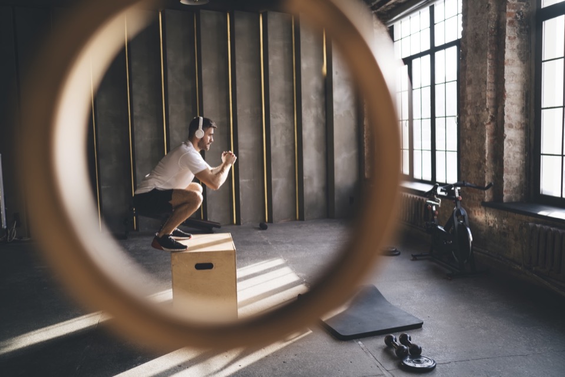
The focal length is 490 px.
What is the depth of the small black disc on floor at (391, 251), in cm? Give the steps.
Edge pixels: (382, 252), (400, 252)
Physical size ~ 20.6 cm
Size in the image = 400 - 382 = 18 px
Distance = focal length * physical size / size in the image = 490 * 20.6 / 18 = 560.8 cm
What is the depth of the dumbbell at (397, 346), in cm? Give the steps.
Edge pixels: (386, 335), (406, 356)
Physical size ~ 17.2 cm
Size in the image = sqrt((406 - 386)**2 + (356 - 335)**2) = 29 px
Distance = focal length * physical size / size in the image = 490 * 17.2 / 29 = 290.6 cm
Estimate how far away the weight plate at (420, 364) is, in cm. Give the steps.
Edge pixels: (400, 363), (436, 363)
Physical size ~ 20.4 cm
Size in the image = 436 - 400 = 36 px
Distance = focal length * physical size / size in the image = 490 * 20.4 / 36 = 277.7 cm
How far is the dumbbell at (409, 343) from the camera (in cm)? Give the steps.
Edge pixels: (400, 334), (420, 355)
Physical size ~ 17.6 cm
Size in the image = sqrt((420 - 400)**2 + (355 - 334)**2) = 29 px
Distance = focal length * physical size / size in the image = 490 * 17.6 / 29 = 297.4 cm
